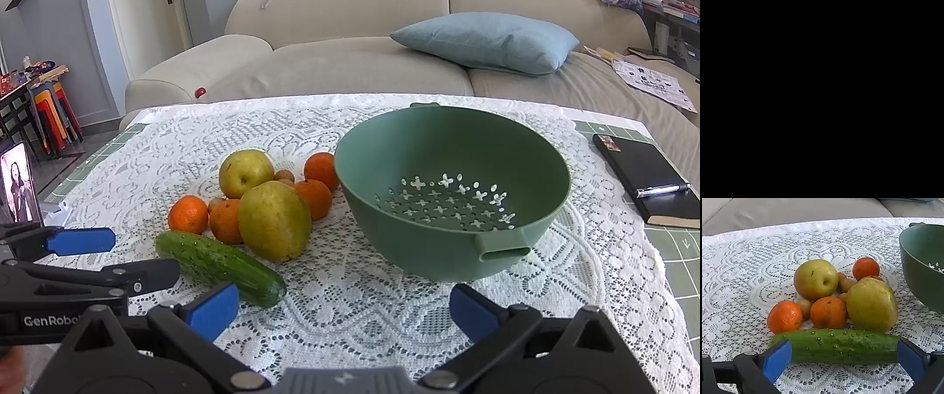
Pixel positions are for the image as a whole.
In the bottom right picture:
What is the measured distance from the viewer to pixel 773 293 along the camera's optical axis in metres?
0.354

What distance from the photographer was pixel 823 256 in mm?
436

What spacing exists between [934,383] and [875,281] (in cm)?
19.5

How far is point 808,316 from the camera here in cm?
29.5

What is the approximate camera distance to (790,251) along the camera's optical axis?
18.52 inches

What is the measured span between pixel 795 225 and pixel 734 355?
0.436 metres

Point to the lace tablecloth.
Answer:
(703, 281)

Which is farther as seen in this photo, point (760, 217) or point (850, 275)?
point (760, 217)

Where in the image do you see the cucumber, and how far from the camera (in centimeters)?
(841, 346), 22.2 centimeters

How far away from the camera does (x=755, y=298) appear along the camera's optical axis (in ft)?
1.141

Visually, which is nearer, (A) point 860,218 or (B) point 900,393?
(B) point 900,393

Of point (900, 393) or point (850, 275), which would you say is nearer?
point (900, 393)

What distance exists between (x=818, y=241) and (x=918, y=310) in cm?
29.2

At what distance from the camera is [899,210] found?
0.725 m

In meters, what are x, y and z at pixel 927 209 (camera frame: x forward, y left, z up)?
(0.705, -0.382, 0.319)

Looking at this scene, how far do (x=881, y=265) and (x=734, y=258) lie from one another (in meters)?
0.318

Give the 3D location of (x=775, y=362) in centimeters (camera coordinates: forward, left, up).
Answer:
(11.5, 2.6, -3.6)

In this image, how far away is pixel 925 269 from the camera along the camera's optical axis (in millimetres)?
250

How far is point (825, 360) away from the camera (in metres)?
0.229
